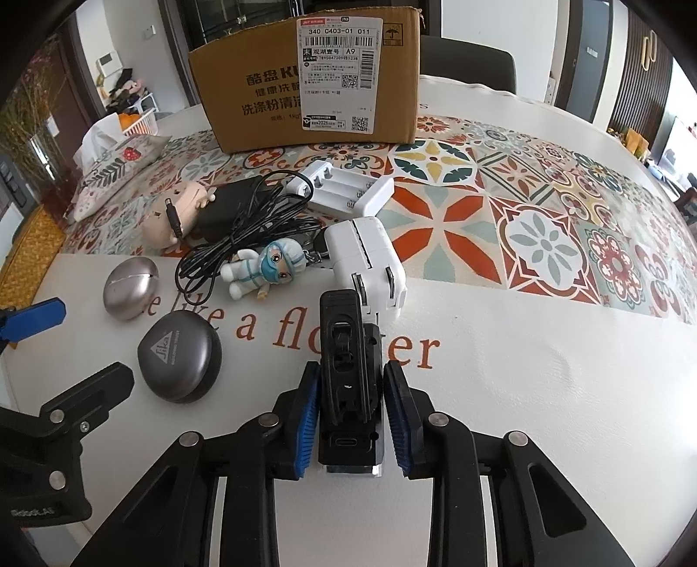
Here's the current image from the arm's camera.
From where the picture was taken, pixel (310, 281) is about 166 mm away.
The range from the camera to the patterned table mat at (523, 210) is 189 mm.
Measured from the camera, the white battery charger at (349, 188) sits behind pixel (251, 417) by 75 mm.
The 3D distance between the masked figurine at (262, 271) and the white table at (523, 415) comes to 165 mm.
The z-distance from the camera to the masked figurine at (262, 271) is 146 mm.
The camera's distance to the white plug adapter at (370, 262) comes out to 113 mm.
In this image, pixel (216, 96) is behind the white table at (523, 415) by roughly 90 mm.
